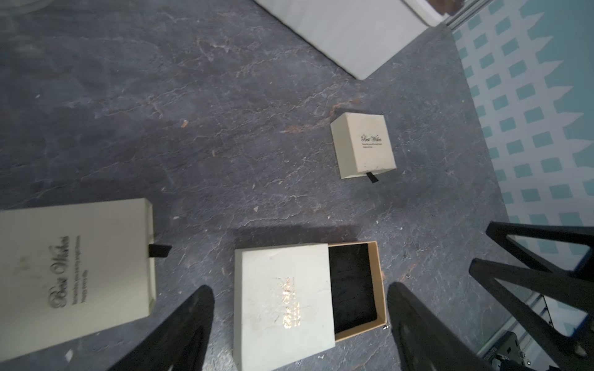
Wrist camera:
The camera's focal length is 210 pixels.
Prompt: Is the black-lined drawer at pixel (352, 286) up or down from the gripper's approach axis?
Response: It's down in the gripper's frame.

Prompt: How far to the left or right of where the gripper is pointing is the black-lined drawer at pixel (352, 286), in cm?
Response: 6 cm right or so.

